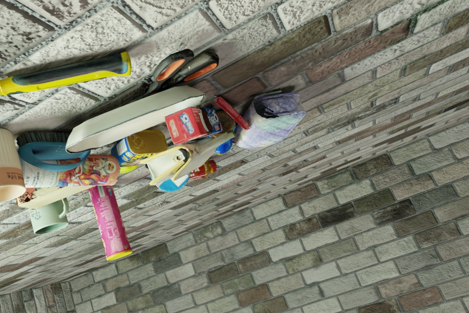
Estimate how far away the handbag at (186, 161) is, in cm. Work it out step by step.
Edges: (150, 172), (234, 136)
Actual size across the view ≈ 18.7 cm
Size in pixels = √((234 − 150)² + (172 − 136)²) = 91 px
Focal length ≈ 410 px
Distance from the camera = focal length × actual size ÷ size in pixels = 410 × 18.7 ÷ 91 = 84.3 cm
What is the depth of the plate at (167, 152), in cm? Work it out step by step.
Edges: (141, 163), (188, 144)
Actual size across the view ≈ 13.7 cm
Size in pixels = √((188 − 141)² + (163 − 144)²) = 51 px
Distance from the camera = focal length × actual size ÷ size in pixels = 410 × 13.7 ÷ 51 = 110.1 cm
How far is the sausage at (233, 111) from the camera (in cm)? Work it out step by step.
Edges: (215, 97), (249, 128)
Actual size across the view ≈ 10.1 cm
Size in pixels = √((249 − 215)² + (128 − 97)²) = 46 px
Distance from the camera = focal length × actual size ÷ size in pixels = 410 × 10.1 ÷ 46 = 90.0 cm
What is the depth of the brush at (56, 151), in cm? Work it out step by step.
Edges: (18, 151), (90, 151)
Actual size across the view ≈ 13.4 cm
Size in pixels = 90 − 18 = 72 px
Distance from the camera = focal length × actual size ÷ size in pixels = 410 × 13.4 ÷ 72 = 76.3 cm
